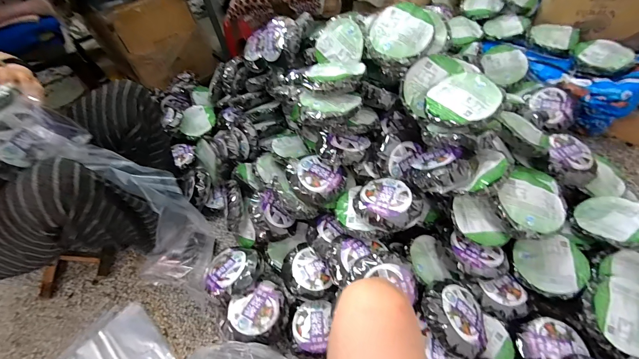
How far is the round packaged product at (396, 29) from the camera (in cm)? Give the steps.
Endpoints: (366, 31), (435, 31)
Physical size ≈ 17.1 cm
Size in pixels = 435 - 366 = 69 px
Focal length ≈ 290 px
Depth = focal length × physical size / size in pixels = 290 × 17.1 / 69 = 71.9 cm
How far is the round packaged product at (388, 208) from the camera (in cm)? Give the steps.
Endpoints: (354, 204), (424, 205)
Physical size ≈ 17.0 cm
Size in pixels = √((424 - 354)² + (205 - 204)²) = 70 px
Depth = focal length × physical size / size in pixels = 290 × 17.0 / 70 = 70.4 cm
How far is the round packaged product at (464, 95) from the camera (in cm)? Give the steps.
Endpoints: (424, 98), (504, 98)
Physical size ≈ 18.3 cm
Size in pixels = 504 - 424 = 80 px
Depth = focal length × physical size / size in pixels = 290 × 18.3 / 80 = 66.3 cm
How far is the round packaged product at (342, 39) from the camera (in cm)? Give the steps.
Endpoints: (316, 39), (363, 39)
Physical size ≈ 13.8 cm
Size in pixels = 363 - 316 = 47 px
Depth = focal length × physical size / size in pixels = 290 × 13.8 / 47 = 85.1 cm
